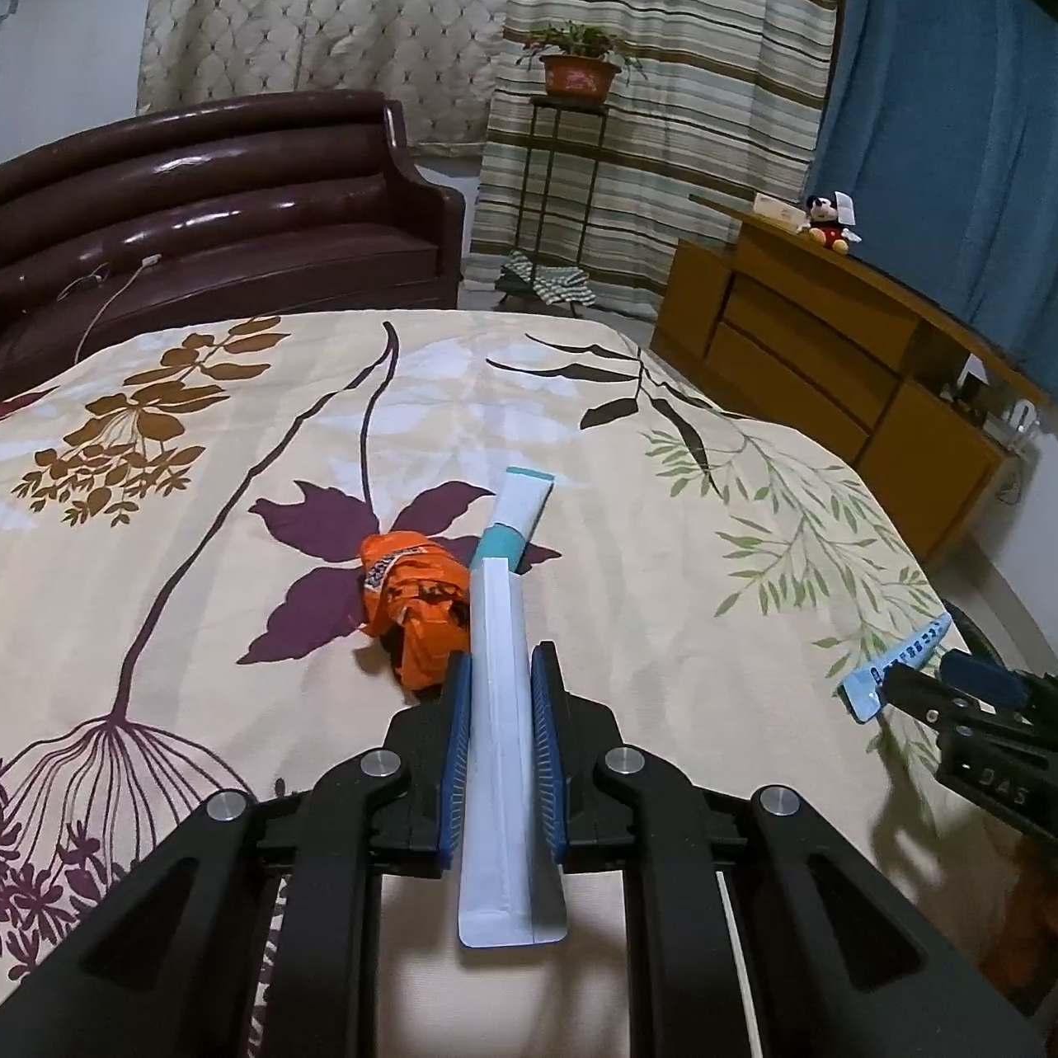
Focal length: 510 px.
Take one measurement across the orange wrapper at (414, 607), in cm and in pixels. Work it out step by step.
Actual size: about 5.2 cm
Edge pixels: (414, 532), (416, 689)
Apparent size = sqrt((416 - 414)^2 + (689 - 532)^2) = 157 px
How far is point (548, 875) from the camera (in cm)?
7.9
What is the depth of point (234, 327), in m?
0.39
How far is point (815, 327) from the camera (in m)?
1.15
